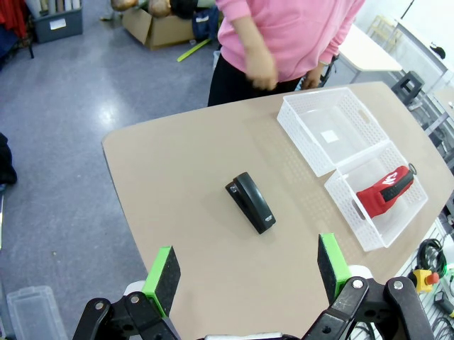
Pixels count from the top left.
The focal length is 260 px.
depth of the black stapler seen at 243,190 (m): 0.471
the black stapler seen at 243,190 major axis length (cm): 11.2
